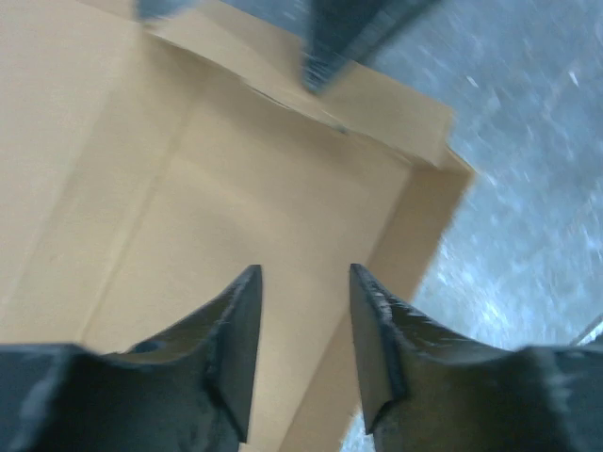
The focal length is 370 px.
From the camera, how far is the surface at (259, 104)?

approx. 29.2cm

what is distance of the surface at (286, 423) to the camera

approx. 28.8cm

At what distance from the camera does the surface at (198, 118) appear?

approx. 29.2cm

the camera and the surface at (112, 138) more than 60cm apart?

no

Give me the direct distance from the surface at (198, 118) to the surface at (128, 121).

approx. 5.6cm

